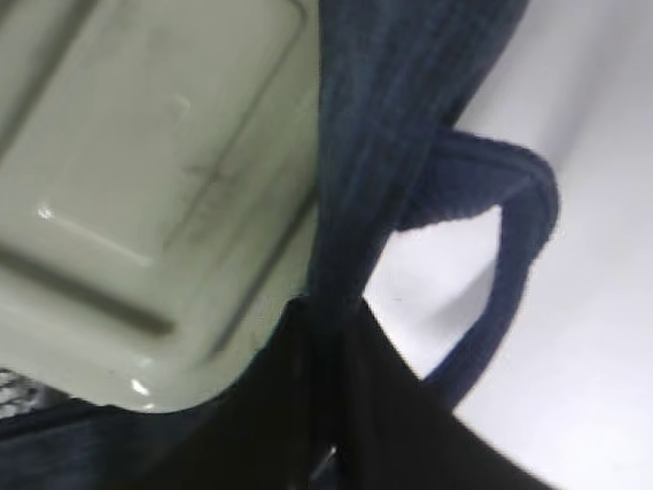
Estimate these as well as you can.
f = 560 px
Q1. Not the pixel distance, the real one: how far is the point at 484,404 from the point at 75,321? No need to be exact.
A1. about 17 cm

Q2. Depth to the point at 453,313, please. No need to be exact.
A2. about 23 cm

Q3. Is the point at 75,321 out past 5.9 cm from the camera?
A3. yes

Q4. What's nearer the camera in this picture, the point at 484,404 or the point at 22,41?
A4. the point at 22,41

